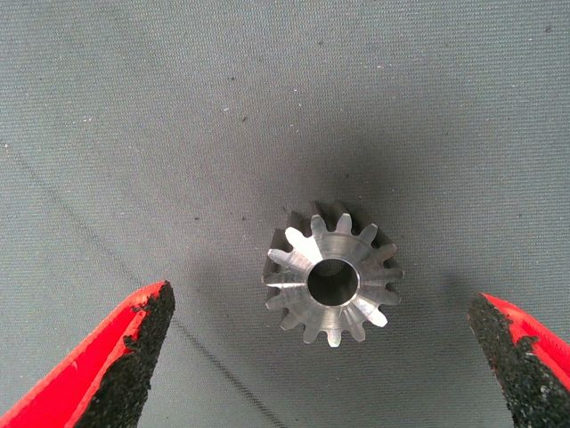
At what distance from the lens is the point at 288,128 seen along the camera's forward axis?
0.115m

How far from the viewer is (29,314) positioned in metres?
0.130

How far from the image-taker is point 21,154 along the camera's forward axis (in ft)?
0.388

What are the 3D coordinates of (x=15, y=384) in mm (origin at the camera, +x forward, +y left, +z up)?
(136, 109, -66)

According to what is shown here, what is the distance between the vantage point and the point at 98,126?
0.116 metres

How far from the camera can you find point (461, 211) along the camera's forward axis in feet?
0.393

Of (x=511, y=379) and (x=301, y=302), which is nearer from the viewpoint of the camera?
(x=511, y=379)

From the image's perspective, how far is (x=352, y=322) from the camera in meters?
0.104

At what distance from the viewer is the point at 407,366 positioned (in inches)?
5.17

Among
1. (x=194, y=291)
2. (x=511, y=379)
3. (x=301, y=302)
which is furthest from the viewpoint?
(x=194, y=291)

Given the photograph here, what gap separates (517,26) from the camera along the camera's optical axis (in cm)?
10.8

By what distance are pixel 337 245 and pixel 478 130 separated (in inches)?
2.49

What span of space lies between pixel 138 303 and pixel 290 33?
0.091 m

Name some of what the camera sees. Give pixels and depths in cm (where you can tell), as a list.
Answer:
- mat (267,107): 11.4 cm
- planetary gear (332,280)

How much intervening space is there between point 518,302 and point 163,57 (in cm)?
15.1

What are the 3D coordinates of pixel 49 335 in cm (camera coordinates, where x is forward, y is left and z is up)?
(13.2, 9.3, -4.5)

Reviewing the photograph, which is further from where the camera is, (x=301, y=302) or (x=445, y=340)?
(x=445, y=340)

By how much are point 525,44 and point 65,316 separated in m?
0.186
